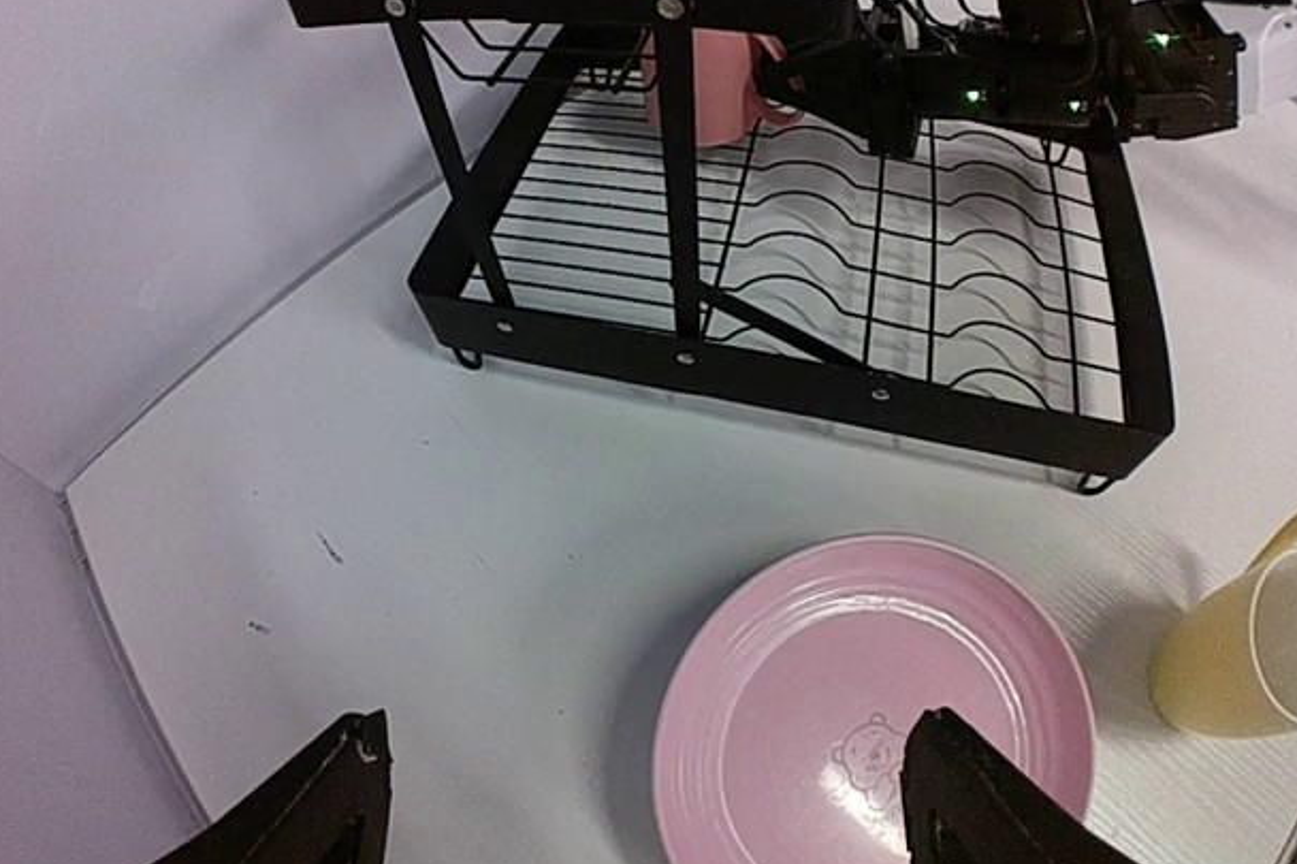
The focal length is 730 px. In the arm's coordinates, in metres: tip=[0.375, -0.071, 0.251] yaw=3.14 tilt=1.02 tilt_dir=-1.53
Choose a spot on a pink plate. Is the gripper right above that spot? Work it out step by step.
Pink plate: at (803, 685)
Going straight down, the gripper lands at: (685, 789)
Gap right in the image ≈ 0.053 m
Gap up in the image ≈ 0.045 m
Image right, in the arm's axes = (cos(yaw), sin(yaw)) = (cos(3.14), sin(3.14)) = (-1.000, 0.002)
Image up, in the arm's axes = (-sin(yaw), cos(yaw)) = (-0.002, -1.000)
Move = gap right × image right + gap up × image up = 0.053 × (-1.000, 0.002) + 0.045 × (-0.002, -1.000) = (-0.053, -0.045) m
Target = tip + move = (0.375, -0.071) + (-0.053, -0.045) = (0.322, -0.116) m
Distance to move = √((-0.053)² + (-0.045)²) = 0.070 m
Lined up (within 0.02 m)? 0.070 ≥ 0.02, so no
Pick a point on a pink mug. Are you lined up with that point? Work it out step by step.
Pink mug: at (726, 58)
Going straight down, the gripper lands at: (685, 789)
Gap right in the image ≈ 0.040 m
Gap up in the image ≈ 0.393 m
Image right, in the arm's axes = (cos(yaw), sin(yaw)) = (cos(3.14), sin(3.14)) = (-1.000, 0.002)
Image up, in the arm's axes = (-sin(yaw), cos(yaw)) = (-0.002, -1.000)
Move = gap right × image right + gap up × image up = 0.040 × (-1.000, 0.002) + 0.393 × (-0.002, -1.000) = (-0.041, -0.393) m
Target = tip + move = (0.375, -0.071) + (-0.041, -0.393) = (0.334, -0.464) m
Distance to move = √((-0.041)² + (-0.393)²) = 0.395 m
Lined up (within 0.02 m)? 0.395 ≥ 0.02, so no
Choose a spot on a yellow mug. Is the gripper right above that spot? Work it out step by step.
Yellow mug: at (1253, 664)
Going straight down, the gripper lands at: (685, 789)
Gap right in the image ≈ 0.236 m
Gap up in the image ≈ 0.011 m
Image right, in the arm's axes = (cos(yaw), sin(yaw)) = (cos(3.14), sin(3.14)) = (-1.000, 0.002)
Image up, in the arm's axes = (-sin(yaw), cos(yaw)) = (-0.002, -1.000)
Move = gap right × image right + gap up × image up = 0.236 × (-1.000, 0.002) + 0.011 × (-0.002, -1.000) = (-0.236, -0.011) m
Target = tip + move = (0.375, -0.071) + (-0.236, -0.011) = (0.139, -0.082) m
Distance to move = √((-0.236)² + (-0.011)²) = 0.236 m
Lined up (within 0.02 m)? 0.236 ≥ 0.02, so no
